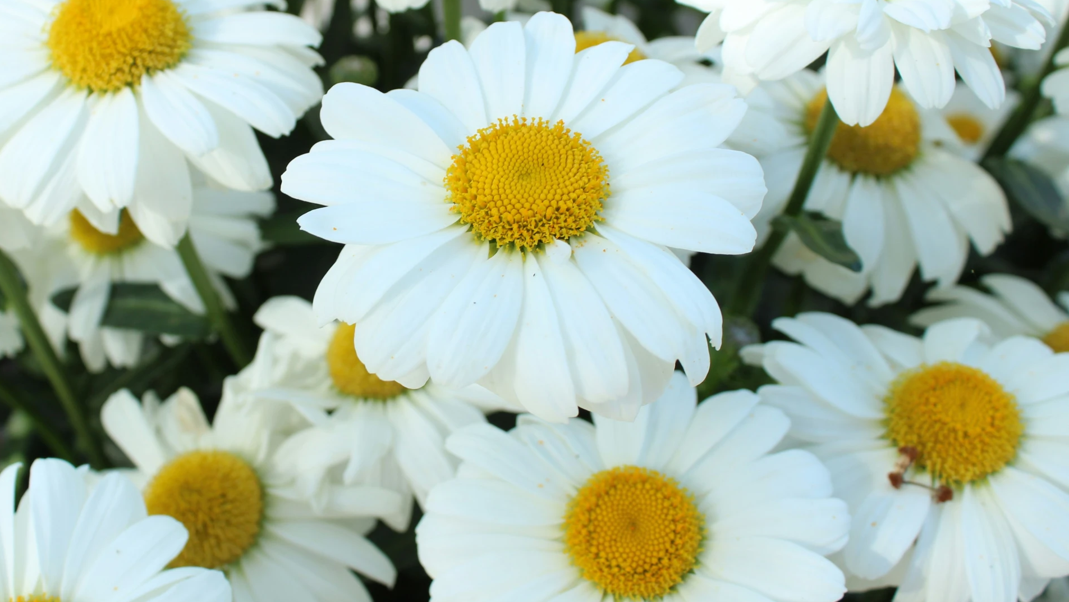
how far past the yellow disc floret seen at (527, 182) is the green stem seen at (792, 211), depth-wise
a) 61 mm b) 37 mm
a) 61 mm
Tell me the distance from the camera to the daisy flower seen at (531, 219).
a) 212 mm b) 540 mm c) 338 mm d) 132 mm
a) 212 mm
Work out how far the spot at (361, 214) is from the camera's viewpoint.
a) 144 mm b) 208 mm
b) 208 mm
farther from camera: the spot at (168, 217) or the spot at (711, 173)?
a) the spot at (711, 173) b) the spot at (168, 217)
b) the spot at (168, 217)
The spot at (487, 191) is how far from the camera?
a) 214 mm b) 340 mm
a) 214 mm
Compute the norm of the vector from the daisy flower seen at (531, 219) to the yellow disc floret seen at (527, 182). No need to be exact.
6 mm.
